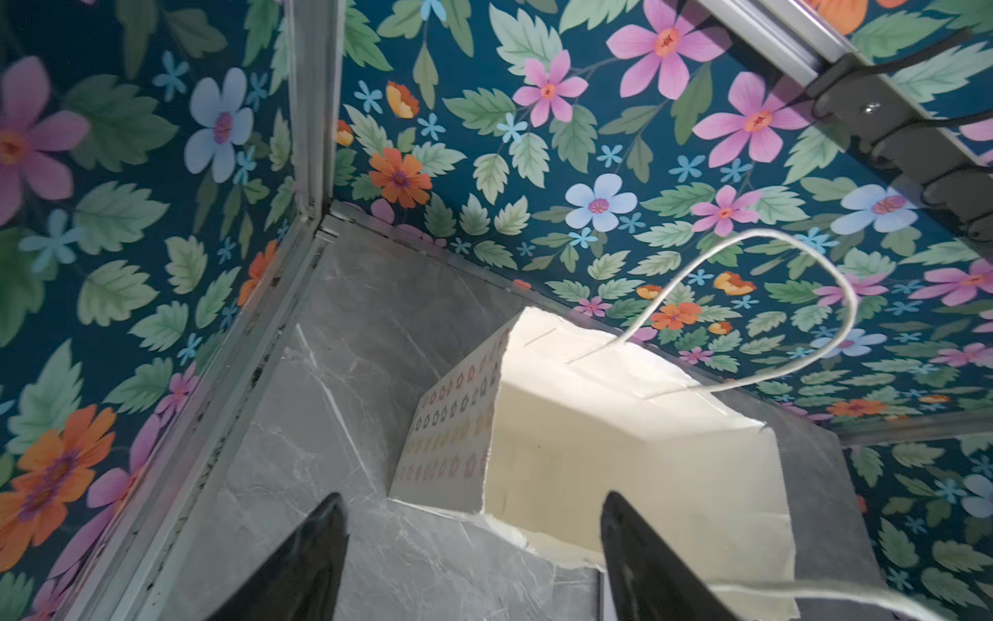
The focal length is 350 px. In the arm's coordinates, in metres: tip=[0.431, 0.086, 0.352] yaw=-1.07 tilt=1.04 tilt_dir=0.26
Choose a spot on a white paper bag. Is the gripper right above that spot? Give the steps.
White paper bag: pixel (508, 462)
Where the gripper would land: (349, 528)
Gap right in the image: about 0.179 m
Gap up in the image: about 0.067 m
Image right, in the arm's axes = (cos(yaw), sin(yaw)) = (cos(-1.07), sin(-1.07)) = (0.480, -0.877)
Image up, in the arm's axes = (-sin(yaw), cos(yaw)) = (0.877, 0.480)
Move = gap right * image right + gap up * image up = 0.179 * (0.480, -0.877) + 0.067 * (0.877, 0.480) = (0.145, -0.125) m
Target = tip + move = (0.431, 0.086) + (0.145, -0.125) = (0.576, -0.039) m
Distance to move = sqrt(0.145^2 + (-0.125)^2) = 0.191 m
Lined up (within 0.02 m)? 0.191 >= 0.02, so no
